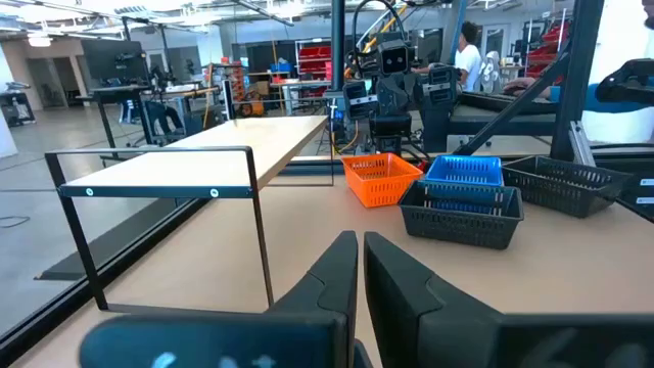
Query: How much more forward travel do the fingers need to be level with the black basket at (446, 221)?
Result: 13.5in
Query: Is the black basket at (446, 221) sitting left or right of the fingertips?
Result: Right
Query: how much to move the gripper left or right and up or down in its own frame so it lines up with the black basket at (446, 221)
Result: 6.3in right; 6.2in down
